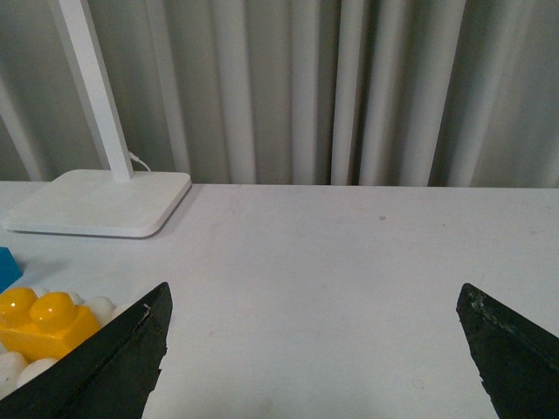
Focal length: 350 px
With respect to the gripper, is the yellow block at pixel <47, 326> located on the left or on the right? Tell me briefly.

With the gripper as reference, the yellow block at pixel <47, 326> sits to the left.

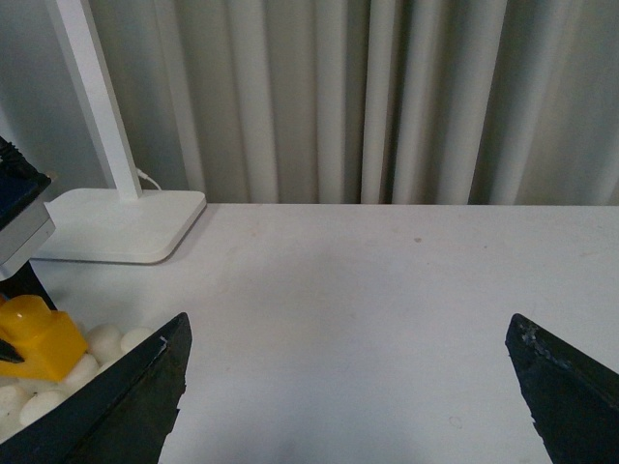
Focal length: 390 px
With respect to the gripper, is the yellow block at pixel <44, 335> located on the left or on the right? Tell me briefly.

With the gripper as reference, the yellow block at pixel <44, 335> sits to the left.

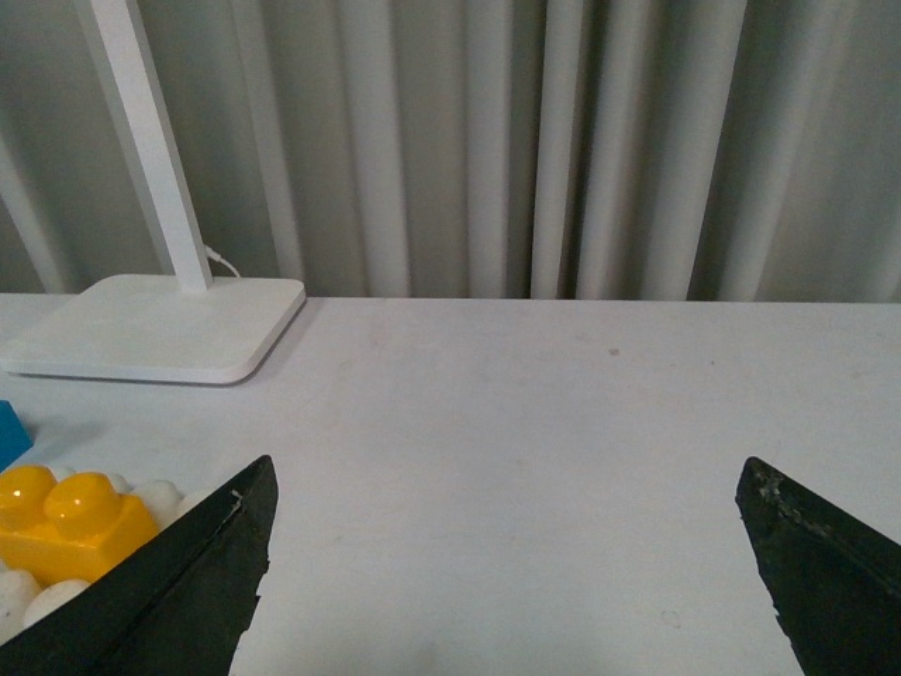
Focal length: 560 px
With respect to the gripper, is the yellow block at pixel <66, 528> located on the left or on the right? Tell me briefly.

With the gripper as reference, the yellow block at pixel <66, 528> sits to the left.

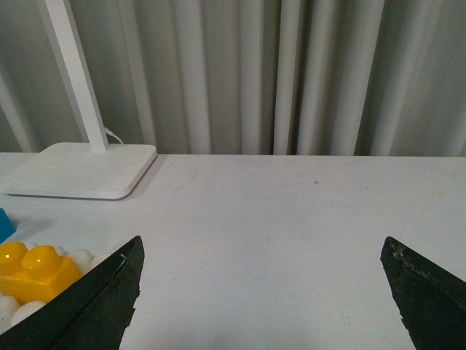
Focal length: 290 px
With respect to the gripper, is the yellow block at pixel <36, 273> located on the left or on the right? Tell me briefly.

With the gripper as reference, the yellow block at pixel <36, 273> sits to the left.

